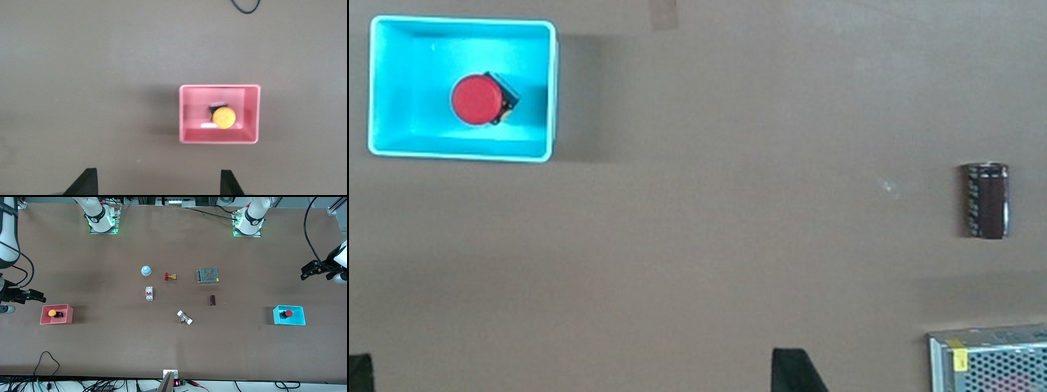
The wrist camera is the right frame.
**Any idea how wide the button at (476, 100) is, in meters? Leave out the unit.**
0.042

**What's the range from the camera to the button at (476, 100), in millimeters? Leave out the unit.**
502

